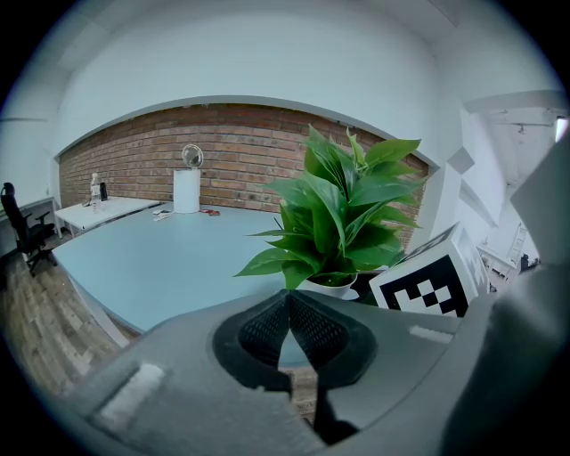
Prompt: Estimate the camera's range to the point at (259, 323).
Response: around 6.8 cm

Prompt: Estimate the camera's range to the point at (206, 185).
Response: around 76.7 cm

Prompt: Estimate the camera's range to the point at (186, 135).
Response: around 65.1 cm

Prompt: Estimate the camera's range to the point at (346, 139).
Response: around 74.3 cm

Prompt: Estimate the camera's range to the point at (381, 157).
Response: around 13.3 cm

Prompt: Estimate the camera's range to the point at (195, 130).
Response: around 64.9 cm

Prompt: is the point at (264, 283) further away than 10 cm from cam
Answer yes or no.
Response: yes

